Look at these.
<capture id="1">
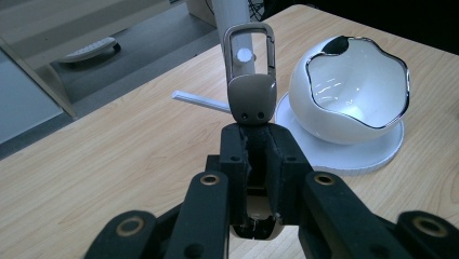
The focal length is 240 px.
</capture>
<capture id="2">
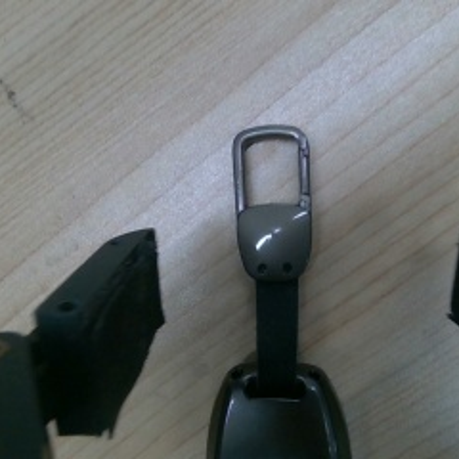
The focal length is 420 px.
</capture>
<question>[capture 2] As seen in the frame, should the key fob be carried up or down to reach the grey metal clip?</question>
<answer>up</answer>
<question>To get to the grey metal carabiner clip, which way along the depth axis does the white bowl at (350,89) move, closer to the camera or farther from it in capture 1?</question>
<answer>closer</answer>
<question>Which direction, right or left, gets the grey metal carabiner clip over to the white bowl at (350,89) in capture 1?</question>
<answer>right</answer>
